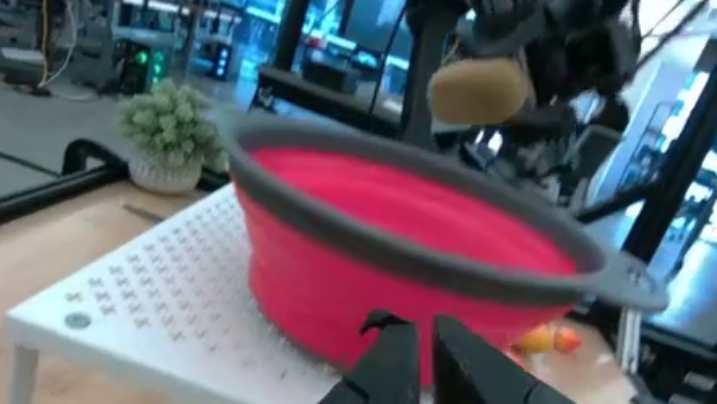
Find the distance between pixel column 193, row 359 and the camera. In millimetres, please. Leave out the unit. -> 211
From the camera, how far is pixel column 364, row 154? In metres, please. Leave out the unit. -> 0.351
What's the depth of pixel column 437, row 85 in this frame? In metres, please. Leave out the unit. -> 0.401
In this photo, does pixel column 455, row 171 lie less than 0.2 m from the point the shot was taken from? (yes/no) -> No
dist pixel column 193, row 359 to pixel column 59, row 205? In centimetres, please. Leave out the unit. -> 48.5
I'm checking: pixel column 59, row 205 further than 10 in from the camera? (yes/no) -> Yes
